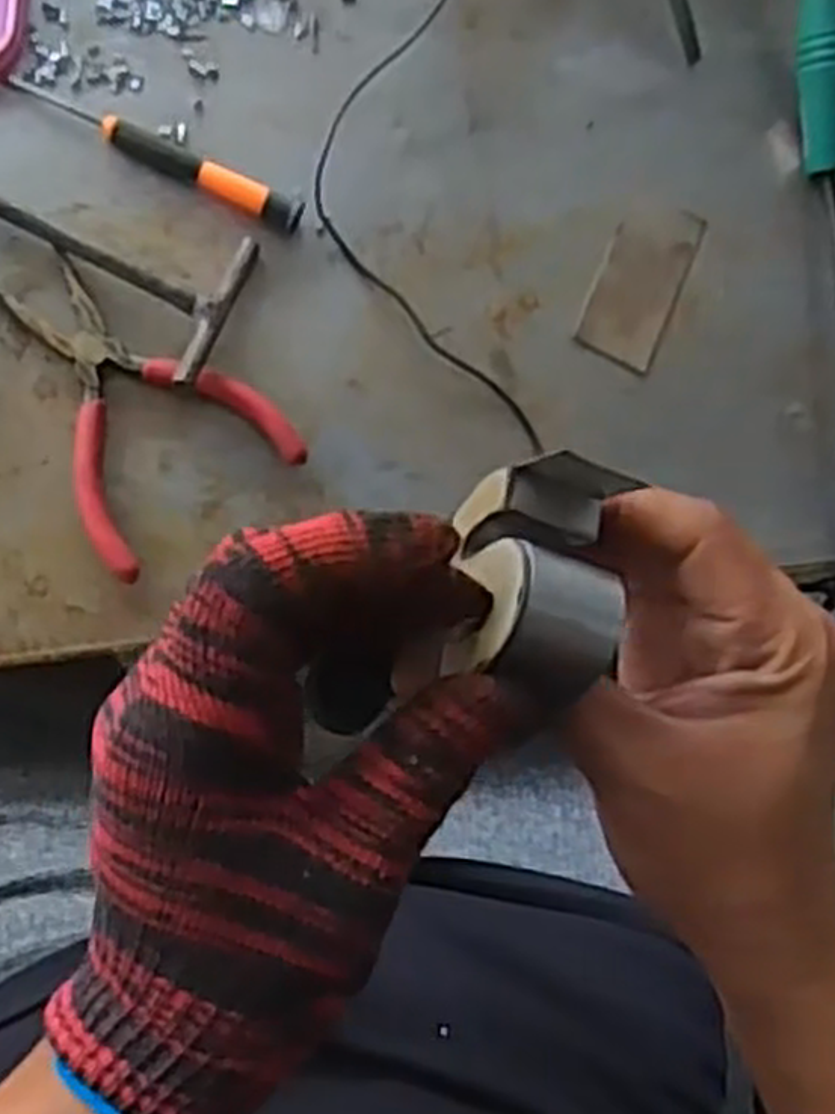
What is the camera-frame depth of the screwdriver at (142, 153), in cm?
53.7
